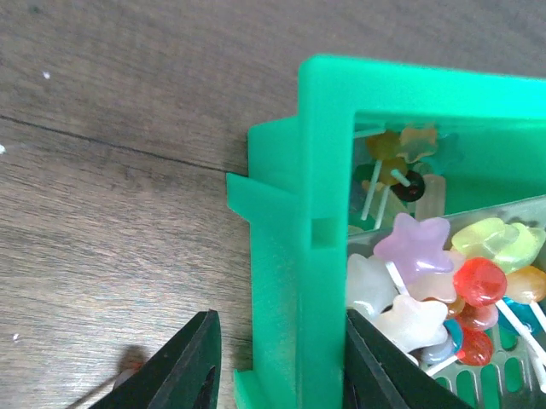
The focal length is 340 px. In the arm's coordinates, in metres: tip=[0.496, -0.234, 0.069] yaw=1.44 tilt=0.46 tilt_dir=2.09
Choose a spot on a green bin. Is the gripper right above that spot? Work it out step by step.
Green bin: at (324, 221)
Where the gripper would land: (278, 329)
Error right in the image ≈ 0.003 m
Error up in the image ≈ 0.035 m
Image right, in the arm's axes = (cos(yaw), sin(yaw)) = (cos(1.44), sin(1.44)) = (0.130, 0.991)
Image up, in the arm's axes = (-sin(yaw), cos(yaw)) = (-0.991, 0.130)
Move = error right · image right + error up · image up = 0.003 · (0.130, 0.991) + 0.035 · (-0.991, 0.130) = (-0.034, 0.008) m
New position = tip + move = (0.496, -0.234) + (-0.034, 0.008) = (0.462, -0.226) m
Distance to move = √((-0.034)² + 0.008²) = 0.035 m
Lined up (within 0.02 m)? 0.035 ≥ 0.02, so no
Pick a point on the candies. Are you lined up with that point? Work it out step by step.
Candies: at (424, 282)
Where the gripper would land: (278, 329)
Error right in the image ≈ 0.043 m
Error up in the image ≈ 0.011 m
Image right, in the arm's axes = (cos(yaw), sin(yaw)) = (cos(1.44), sin(1.44)) = (0.130, 0.991)
Image up, in the arm's axes = (-sin(yaw), cos(yaw)) = (-0.991, 0.130)
Move = error right · image right + error up · image up = 0.043 · (0.130, 0.991) + 0.011 · (-0.991, 0.130) = (-0.005, 0.044) m
New position = tip + move = (0.496, -0.234) + (-0.005, 0.044) = (0.491, -0.190) m
Distance to move = √((-0.005)² + 0.044²) = 0.044 m
Lined up (within 0.02 m)? 0.044 ≥ 0.02, so no
